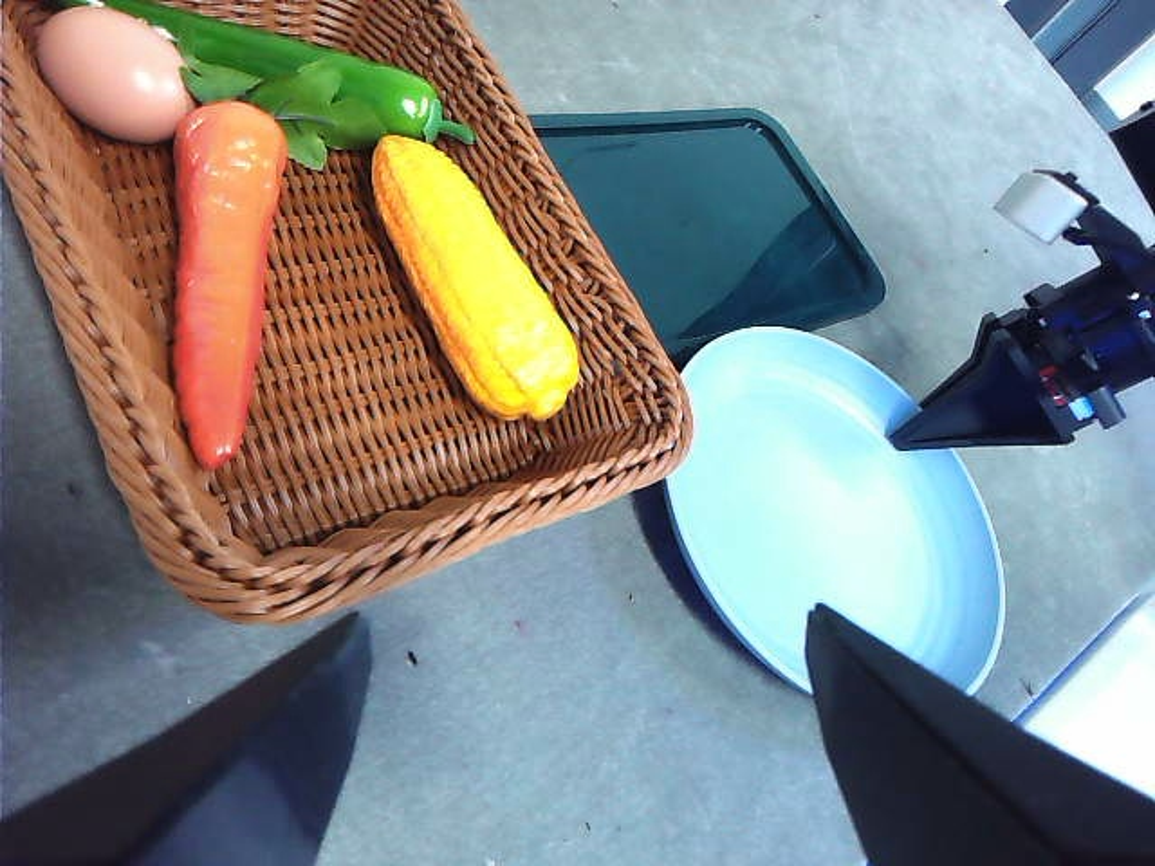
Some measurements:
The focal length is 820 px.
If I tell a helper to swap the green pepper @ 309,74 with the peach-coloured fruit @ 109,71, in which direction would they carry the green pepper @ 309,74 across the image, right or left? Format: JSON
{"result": "left"}
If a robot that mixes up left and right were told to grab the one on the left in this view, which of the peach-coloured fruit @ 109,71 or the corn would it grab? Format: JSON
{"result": "the corn"}
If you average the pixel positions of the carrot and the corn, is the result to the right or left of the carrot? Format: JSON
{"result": "right"}
